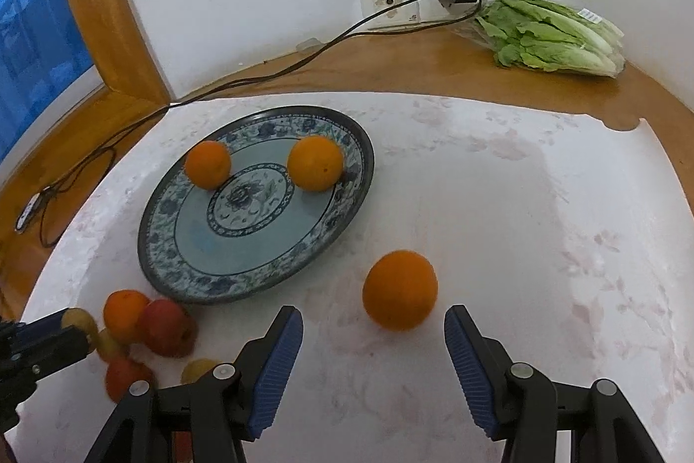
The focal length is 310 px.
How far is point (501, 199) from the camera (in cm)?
17.2
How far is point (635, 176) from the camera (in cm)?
16.4
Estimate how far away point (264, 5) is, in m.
0.33
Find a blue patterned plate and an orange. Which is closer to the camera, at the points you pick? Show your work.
Blue patterned plate: at (221, 245), depth ~ 17.4 cm
Orange: at (400, 288), depth ~ 12.0 cm
Comparison: 12.0 < 17.4
Closer: orange
